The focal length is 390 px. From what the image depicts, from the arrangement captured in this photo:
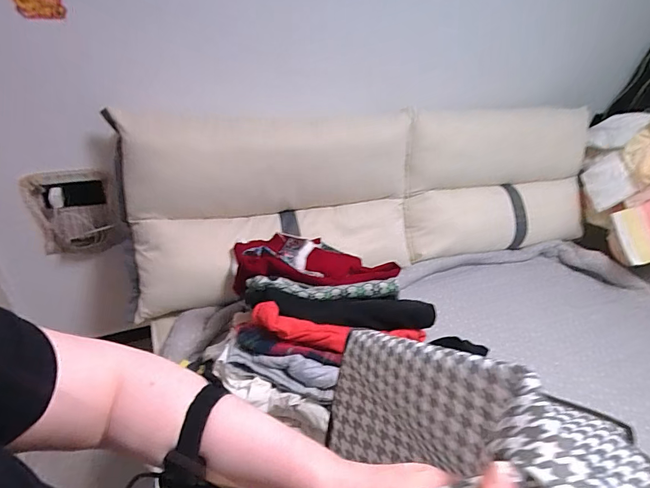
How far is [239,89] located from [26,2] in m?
0.582

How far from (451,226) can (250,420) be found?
4.328 feet

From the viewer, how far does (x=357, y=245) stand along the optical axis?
4.501 feet

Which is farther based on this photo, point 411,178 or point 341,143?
point 411,178

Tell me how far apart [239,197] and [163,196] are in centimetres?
23.4

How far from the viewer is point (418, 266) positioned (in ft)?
4.895

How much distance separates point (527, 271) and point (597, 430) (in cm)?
121.2

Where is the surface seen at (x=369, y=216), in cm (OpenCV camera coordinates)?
(16.1, -10.0, 140.5)

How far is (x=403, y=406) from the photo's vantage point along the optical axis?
1.455 ft

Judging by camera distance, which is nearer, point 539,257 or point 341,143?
point 341,143

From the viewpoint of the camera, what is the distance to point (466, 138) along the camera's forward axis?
4.798 feet

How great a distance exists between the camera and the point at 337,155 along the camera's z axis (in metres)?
1.351

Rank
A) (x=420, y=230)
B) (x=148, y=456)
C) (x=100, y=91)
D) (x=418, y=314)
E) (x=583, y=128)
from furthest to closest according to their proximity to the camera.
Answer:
(x=583, y=128) → (x=420, y=230) → (x=100, y=91) → (x=418, y=314) → (x=148, y=456)

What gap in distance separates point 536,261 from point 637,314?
1.225 feet

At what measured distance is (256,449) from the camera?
0.320 meters

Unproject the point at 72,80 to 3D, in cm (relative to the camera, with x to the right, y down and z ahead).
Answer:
(-76.1, -49.3, 118.5)

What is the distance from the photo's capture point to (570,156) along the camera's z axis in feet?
5.513

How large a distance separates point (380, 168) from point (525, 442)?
124.0cm

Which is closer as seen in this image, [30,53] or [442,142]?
[30,53]

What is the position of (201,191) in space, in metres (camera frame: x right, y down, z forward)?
(-0.377, -0.161, 1.202)

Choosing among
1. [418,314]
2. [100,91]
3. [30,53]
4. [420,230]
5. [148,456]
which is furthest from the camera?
[420,230]

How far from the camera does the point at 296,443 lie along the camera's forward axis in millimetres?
327

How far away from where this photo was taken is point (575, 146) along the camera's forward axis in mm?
1679
